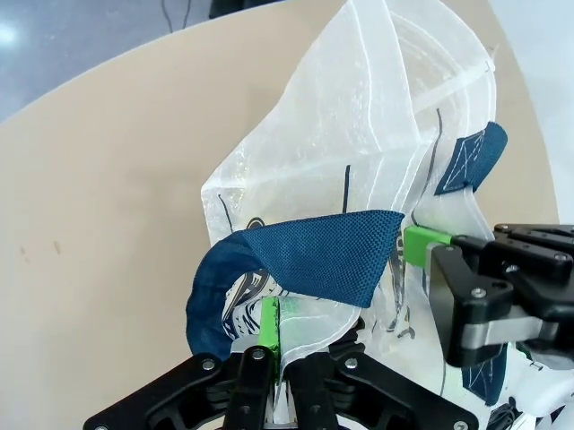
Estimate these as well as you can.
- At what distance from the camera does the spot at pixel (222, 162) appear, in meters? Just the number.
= 0.357
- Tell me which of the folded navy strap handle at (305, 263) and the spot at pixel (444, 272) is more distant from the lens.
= folded navy strap handle at (305, 263)
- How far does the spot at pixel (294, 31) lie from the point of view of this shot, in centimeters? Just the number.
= 37.4
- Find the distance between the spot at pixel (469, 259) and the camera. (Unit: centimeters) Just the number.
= 12.7
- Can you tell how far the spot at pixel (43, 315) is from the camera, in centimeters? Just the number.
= 32.5
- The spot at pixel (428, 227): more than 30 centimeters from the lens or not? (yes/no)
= no
